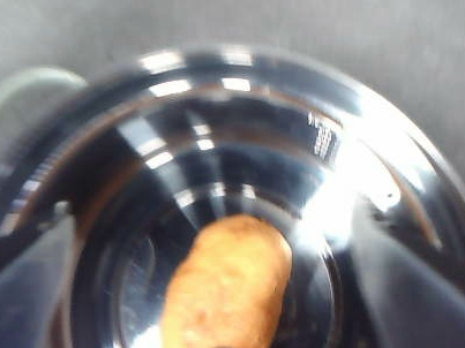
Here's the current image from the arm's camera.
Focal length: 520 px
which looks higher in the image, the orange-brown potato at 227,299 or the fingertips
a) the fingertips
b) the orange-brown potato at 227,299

a

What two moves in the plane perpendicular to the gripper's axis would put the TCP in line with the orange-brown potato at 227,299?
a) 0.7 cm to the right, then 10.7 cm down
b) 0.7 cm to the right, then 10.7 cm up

a

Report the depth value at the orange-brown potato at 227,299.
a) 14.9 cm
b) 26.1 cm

b

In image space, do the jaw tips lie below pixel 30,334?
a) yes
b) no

b

